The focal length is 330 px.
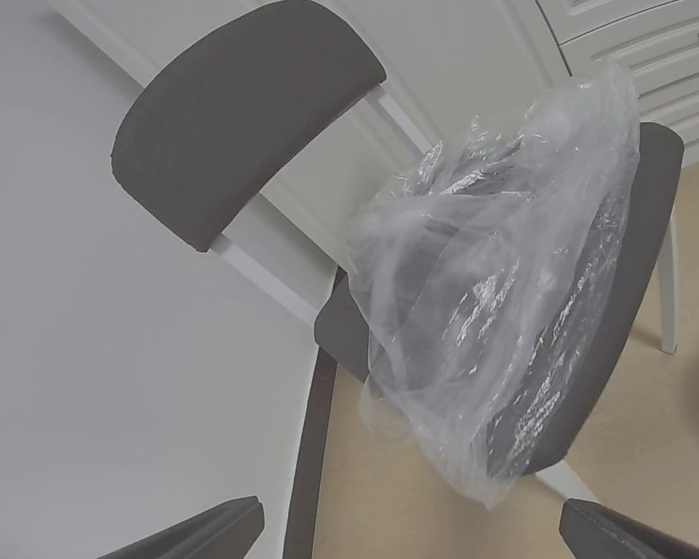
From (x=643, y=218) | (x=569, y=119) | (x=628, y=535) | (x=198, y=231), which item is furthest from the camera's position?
(x=198, y=231)

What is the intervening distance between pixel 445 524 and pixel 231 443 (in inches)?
20.73

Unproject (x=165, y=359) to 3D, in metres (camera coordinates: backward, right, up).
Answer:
(-0.711, -0.431, -0.168)

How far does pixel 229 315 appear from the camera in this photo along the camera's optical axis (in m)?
0.908

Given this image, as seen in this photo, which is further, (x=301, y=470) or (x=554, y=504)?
(x=301, y=470)

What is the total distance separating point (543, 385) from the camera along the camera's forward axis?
162 mm

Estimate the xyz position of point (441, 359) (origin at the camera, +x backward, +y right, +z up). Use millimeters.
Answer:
(-182, 53, -46)

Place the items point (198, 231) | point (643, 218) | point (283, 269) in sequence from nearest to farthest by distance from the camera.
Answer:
point (643, 218) → point (198, 231) → point (283, 269)

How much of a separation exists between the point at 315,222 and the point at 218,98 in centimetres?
57.1

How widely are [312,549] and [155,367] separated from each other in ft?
1.970

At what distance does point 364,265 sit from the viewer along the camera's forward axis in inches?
11.36

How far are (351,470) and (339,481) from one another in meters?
0.047

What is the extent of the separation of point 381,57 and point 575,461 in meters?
0.883

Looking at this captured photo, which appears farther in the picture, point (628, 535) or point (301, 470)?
point (301, 470)

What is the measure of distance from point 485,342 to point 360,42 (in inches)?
19.73

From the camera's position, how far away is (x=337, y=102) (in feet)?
1.530

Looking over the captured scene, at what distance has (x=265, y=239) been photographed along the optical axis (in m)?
1.130

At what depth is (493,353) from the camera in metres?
0.161

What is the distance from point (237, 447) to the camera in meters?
0.727

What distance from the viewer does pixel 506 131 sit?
30.0 cm

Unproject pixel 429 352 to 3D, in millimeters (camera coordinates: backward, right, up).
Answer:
(-191, 47, -44)

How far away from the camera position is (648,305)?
0.504 m
